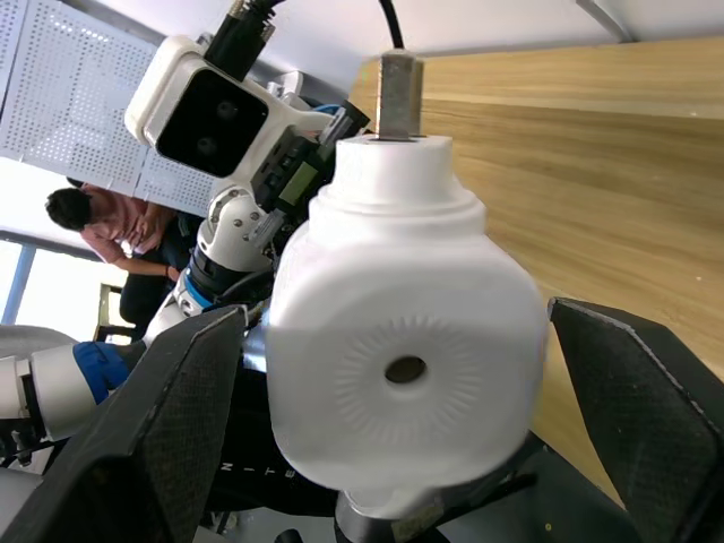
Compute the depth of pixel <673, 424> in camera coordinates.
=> 6.3 cm
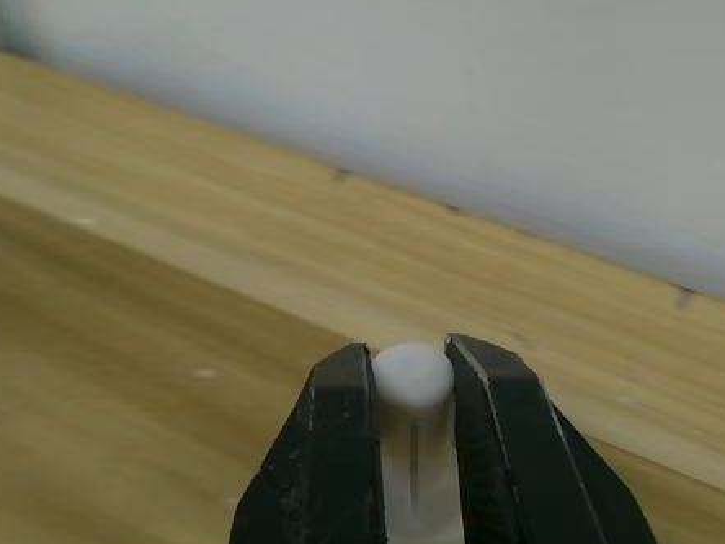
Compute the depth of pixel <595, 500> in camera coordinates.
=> 6.4 cm
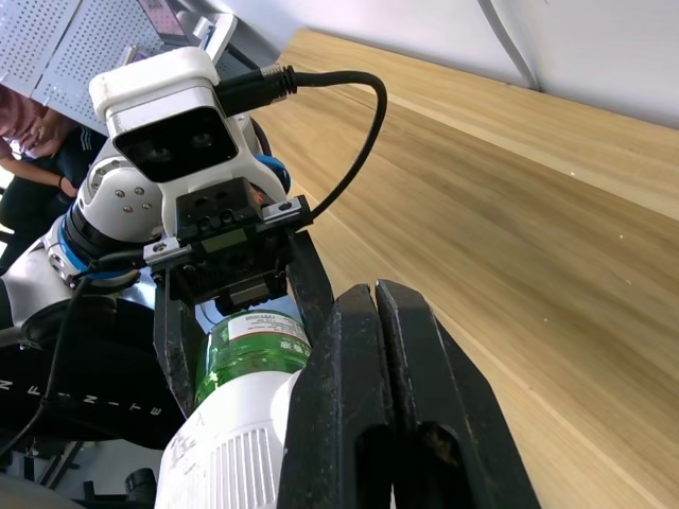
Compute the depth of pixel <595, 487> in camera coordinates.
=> 22.5 cm
